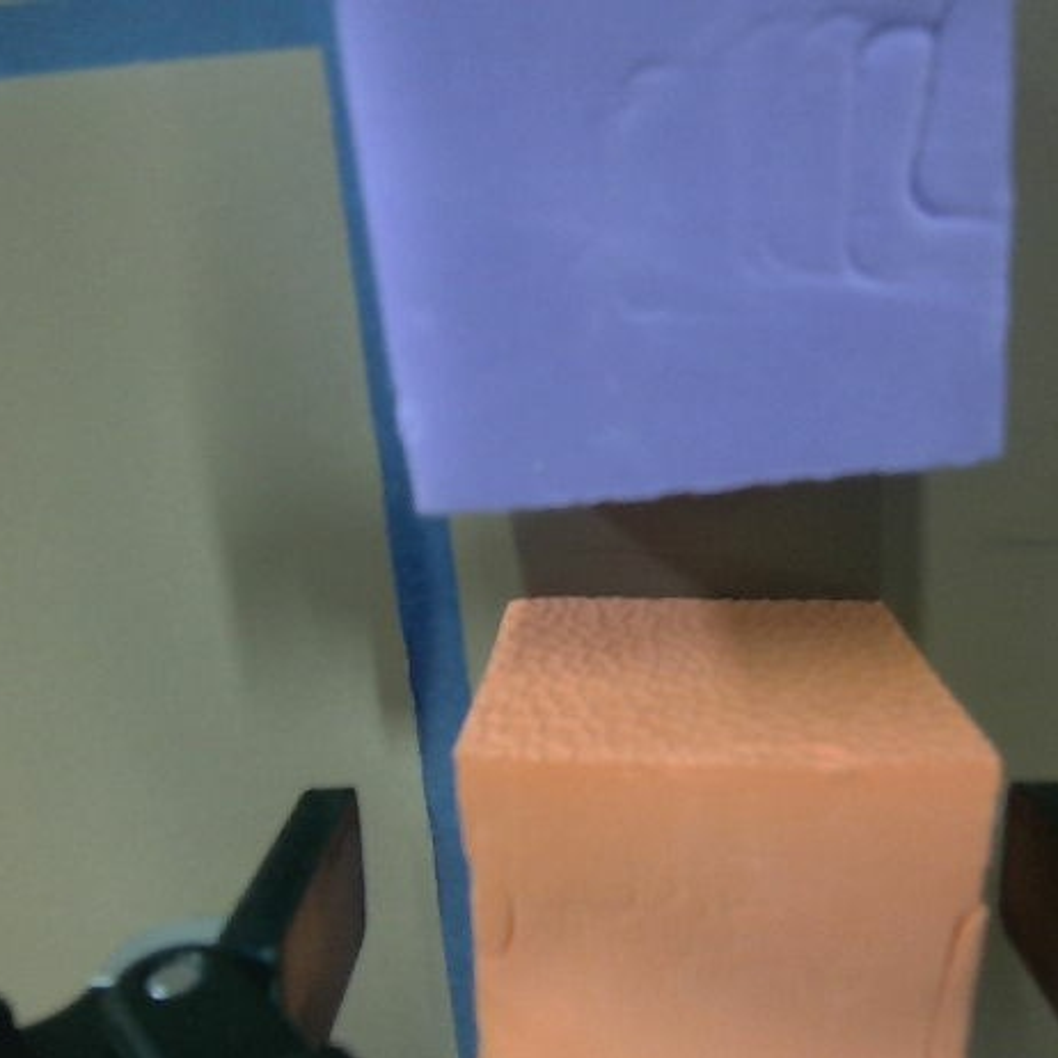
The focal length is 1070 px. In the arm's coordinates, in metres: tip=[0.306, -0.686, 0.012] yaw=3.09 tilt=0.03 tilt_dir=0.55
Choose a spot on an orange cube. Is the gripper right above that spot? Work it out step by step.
Orange cube: at (724, 850)
Where the gripper would land: (681, 806)
Offset right in the image ≈ 0.004 m
Offset up in the image ≈ 0.014 m, after correcting for the viewing angle (in raw pixels, the point is below the landing spot)
Image right, in the arm's axes = (cos(yaw), sin(yaw)) = (cos(3.09), sin(3.09)) = (-0.999, 0.052)
Image up, in the arm's axes = (-sin(yaw), cos(yaw)) = (-0.052, -0.999)
Move = offset right · image right + offset up · image up = 0.004 · (-0.999, 0.052) + 0.014 · (-0.052, -0.999) = (-0.005, -0.014) m
Goal = tip + move = (0.306, -0.686) + (-0.005, -0.014) = (0.301, -0.700) m
Distance to move = √((-0.005)² + (-0.014)²) = 0.015 m
Lined up (within 0.02 m)? 0.015 < 0.02, so yes
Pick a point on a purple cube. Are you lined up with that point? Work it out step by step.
Purple cube: at (678, 255)
Where the gripper would land: (681, 806)
Offset right in the image ≈ -0.001 m
Offset up in the image ≈ 0.077 m
Image right, in the arm's axes = (cos(yaw), sin(yaw)) = (cos(3.09), sin(3.09)) = (-0.999, 0.052)
Image up, in the arm's axes = (-sin(yaw), cos(yaw)) = (-0.052, -0.999)
Move = offset right · image right + offset up · image up = -0.001 · (-0.999, 0.052) + 0.077 · (-0.052, -0.999) = (-0.003, -0.077) m
Goal = tip + move = (0.306, -0.686) + (-0.003, -0.077) = (0.303, -0.763) m
Distance to move = √((-0.003)² + (-0.077)²) = 0.077 m
Lined up (within 0.02 m)? 0.077 ≥ 0.02, so no
